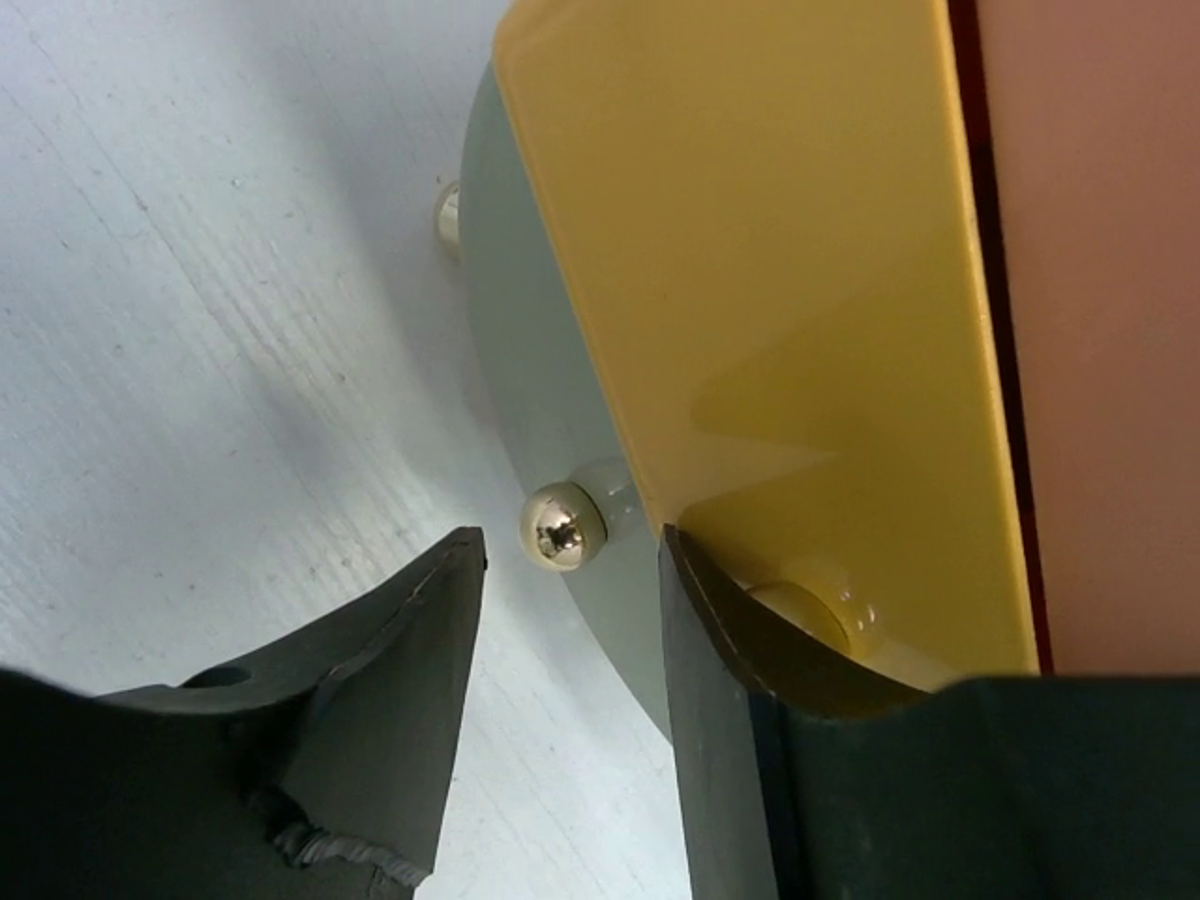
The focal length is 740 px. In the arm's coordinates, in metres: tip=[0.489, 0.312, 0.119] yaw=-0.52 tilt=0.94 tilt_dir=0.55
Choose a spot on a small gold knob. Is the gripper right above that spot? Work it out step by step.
Small gold knob: at (559, 524)
Spot straight below the gripper: (413, 488)
Error right in the picture ≈ 0.015 m
Error up in the picture ≈ -0.002 m
Picture right, in the arm's axes = (cos(yaw), sin(yaw)) = (cos(-0.52), sin(-0.52)) = (0.868, -0.497)
Picture up, in the arm's axes = (-sin(yaw), cos(yaw)) = (0.497, 0.868)
Move = error right × picture right + error up × picture up = 0.015 × (0.868, -0.497) + (-0.002) × (0.497, 0.868) = (0.012, -0.009) m
Target = tip + move = (0.489, 0.312) + (0.012, -0.009) = (0.501, 0.303) m
Length of the move = √(0.012² + (-0.009)²) = 0.015 m
Lined up (within 0.02 m)? 0.015 < 0.02, so yes
